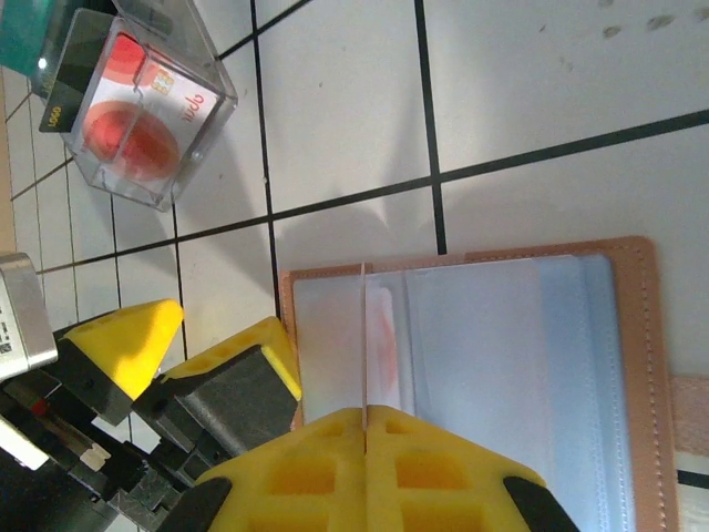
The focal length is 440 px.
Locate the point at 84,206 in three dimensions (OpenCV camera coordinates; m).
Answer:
(-0.248, -0.059, 0.399)

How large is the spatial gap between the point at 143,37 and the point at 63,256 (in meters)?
0.306

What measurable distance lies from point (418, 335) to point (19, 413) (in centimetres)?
15.8

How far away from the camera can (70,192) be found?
0.422m

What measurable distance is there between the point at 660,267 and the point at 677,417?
0.042 meters

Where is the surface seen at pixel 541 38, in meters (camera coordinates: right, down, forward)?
(0.062, -0.076, 0.143)

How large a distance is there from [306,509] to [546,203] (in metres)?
0.123

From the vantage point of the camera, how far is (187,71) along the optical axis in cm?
23.2

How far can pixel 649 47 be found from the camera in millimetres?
124

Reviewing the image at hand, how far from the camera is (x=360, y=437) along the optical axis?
0.249ft

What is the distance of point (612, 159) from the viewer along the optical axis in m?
0.131

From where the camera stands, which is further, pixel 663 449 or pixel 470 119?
pixel 470 119

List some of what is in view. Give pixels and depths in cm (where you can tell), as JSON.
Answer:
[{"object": "thin flat card", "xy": [363, 333]}, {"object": "open tan leather card holder", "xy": [636, 366], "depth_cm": 12.6}, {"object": "bench", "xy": [553, 89], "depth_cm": 14.1}]

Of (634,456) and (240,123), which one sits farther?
(240,123)

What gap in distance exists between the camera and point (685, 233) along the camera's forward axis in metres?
0.121

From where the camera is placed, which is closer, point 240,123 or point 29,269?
point 29,269

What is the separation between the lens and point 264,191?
0.773 ft

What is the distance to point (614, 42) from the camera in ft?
0.425
